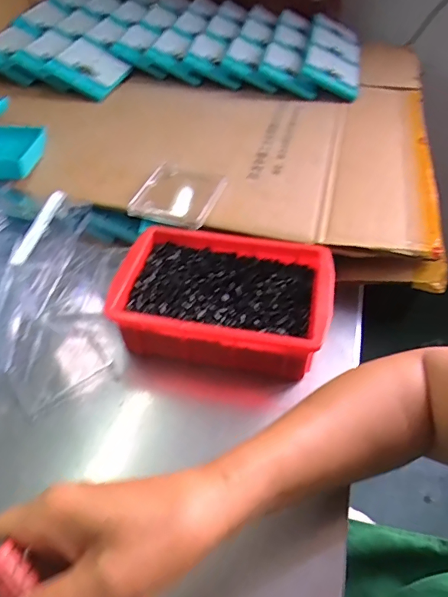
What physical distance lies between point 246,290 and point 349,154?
0.896 feet

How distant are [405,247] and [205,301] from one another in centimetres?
21.8

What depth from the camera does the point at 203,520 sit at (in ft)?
0.70

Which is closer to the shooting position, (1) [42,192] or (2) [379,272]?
(2) [379,272]

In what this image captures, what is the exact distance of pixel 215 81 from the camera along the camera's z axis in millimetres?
718

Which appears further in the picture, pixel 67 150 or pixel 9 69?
pixel 9 69

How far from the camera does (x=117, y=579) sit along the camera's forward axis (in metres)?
0.19

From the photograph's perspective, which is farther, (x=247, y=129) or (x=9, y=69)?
(x=9, y=69)

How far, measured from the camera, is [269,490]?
0.24 meters

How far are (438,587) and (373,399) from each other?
23.0cm

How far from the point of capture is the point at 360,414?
0.29 m

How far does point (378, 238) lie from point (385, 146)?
0.684 ft

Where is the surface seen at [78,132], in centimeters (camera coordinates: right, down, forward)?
(-19.7, -22.4, 59.4)

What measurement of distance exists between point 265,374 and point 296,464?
17.0 centimetres

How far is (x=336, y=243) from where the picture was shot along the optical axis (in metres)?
0.47

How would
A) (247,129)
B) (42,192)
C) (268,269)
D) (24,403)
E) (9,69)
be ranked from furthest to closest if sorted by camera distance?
(9,69), (247,129), (42,192), (268,269), (24,403)

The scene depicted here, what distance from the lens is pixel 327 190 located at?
0.53m

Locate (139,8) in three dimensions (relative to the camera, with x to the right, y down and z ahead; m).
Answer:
(-0.163, -0.562, 0.851)

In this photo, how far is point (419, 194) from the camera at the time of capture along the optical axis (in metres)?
0.53

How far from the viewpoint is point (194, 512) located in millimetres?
213

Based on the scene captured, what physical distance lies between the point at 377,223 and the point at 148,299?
0.27 m

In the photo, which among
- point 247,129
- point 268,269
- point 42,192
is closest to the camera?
point 268,269

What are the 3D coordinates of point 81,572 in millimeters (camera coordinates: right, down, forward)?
(-61, 118, 189)
